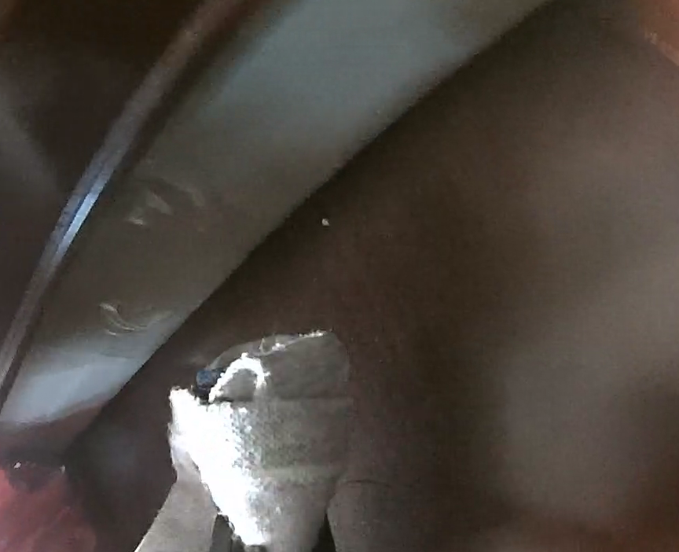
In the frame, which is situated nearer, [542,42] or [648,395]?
[648,395]

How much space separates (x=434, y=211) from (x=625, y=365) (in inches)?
2.92

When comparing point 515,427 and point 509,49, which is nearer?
point 515,427

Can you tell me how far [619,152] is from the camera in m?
0.121

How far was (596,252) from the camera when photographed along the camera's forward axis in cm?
12.1

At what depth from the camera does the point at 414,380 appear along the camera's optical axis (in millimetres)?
146

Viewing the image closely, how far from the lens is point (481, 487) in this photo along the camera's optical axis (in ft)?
0.406

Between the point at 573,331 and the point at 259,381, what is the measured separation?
0.288ft

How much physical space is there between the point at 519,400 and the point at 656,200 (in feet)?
0.230

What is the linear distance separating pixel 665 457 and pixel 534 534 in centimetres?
4.2

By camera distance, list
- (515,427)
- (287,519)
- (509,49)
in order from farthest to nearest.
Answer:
(509,49) → (515,427) → (287,519)

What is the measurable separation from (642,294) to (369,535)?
0.111 m

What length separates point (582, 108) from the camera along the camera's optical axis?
13.0cm

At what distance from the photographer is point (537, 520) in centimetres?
11.1

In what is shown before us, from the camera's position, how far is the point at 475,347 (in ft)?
0.449

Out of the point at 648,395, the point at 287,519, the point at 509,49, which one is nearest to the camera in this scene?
the point at 287,519

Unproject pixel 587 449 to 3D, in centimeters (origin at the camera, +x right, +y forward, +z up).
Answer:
(6.7, 10.9, -4.0)

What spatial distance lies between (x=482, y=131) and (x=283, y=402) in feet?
0.371

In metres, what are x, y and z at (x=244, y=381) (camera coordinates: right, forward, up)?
(-0.016, 0.081, -0.018)

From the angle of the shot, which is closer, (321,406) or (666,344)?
(321,406)

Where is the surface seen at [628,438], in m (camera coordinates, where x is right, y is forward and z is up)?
(0.076, 0.104, -0.036)

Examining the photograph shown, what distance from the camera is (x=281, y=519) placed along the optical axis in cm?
7.7

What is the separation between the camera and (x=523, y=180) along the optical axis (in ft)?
0.451
